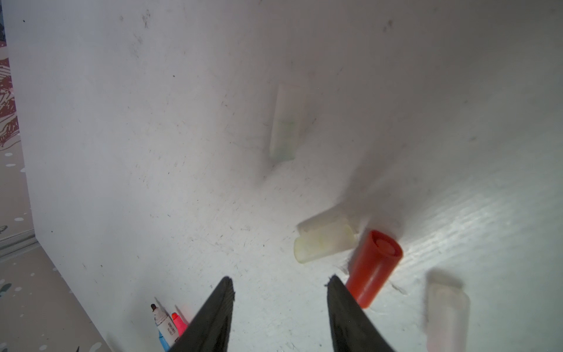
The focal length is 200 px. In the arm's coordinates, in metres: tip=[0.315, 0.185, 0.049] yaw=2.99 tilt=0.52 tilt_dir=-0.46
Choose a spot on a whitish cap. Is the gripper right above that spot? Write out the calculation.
Whitish cap: pixel (324, 243)
Where the gripper would land: (310, 239)
Error right in the picture ≈ 0.009 m
Error up in the picture ≈ -0.001 m
Picture right, in the arm's axes = (cos(yaw), sin(yaw)) = (cos(2.99), sin(2.99)) = (-0.989, 0.151)
Picture up, in the arm's axes = (-sin(yaw), cos(yaw)) = (-0.151, -0.989)
Move = error right × picture right + error up × picture up = 0.009 × (-0.989, 0.151) + (-0.001) × (-0.151, -0.989) = (-0.009, 0.002) m
New position = tip + move = (0.315, 0.185) + (-0.009, 0.002) = (0.306, 0.187) m
Distance to move = √((-0.009)² + 0.002²) = 0.009 m
Lined up (within 0.02 m)? 0.009 < 0.02, so yes
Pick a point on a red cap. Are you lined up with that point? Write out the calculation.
Red cap: pixel (373, 265)
Where the gripper would land: (310, 239)
Error right in the picture ≈ 0.038 m
Error up in the picture ≈ 0.006 m (measured parallel to the ground, though from here the point appears below the landing spot)
Picture right, in the arm's axes = (cos(yaw), sin(yaw)) = (cos(2.99), sin(2.99)) = (-0.989, 0.151)
Picture up, in the arm's axes = (-sin(yaw), cos(yaw)) = (-0.151, -0.989)
Move = error right × picture right + error up × picture up = 0.038 × (-0.989, 0.151) + 0.006 × (-0.151, -0.989) = (-0.038, 0.000) m
New position = tip + move = (0.315, 0.185) + (-0.038, 0.000) = (0.277, 0.185) m
Distance to move = √((-0.038)² + 0.000²) = 0.038 m
Lined up (within 0.02 m)? 0.038 ≥ 0.02, so no
